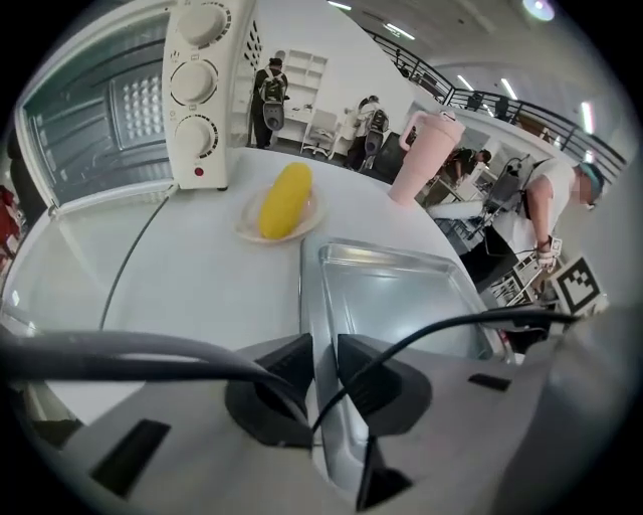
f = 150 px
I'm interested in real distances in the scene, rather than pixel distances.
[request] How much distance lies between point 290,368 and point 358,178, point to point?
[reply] 0.44 meters
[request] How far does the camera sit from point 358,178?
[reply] 0.39 meters
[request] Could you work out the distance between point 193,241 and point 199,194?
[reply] 0.10 meters
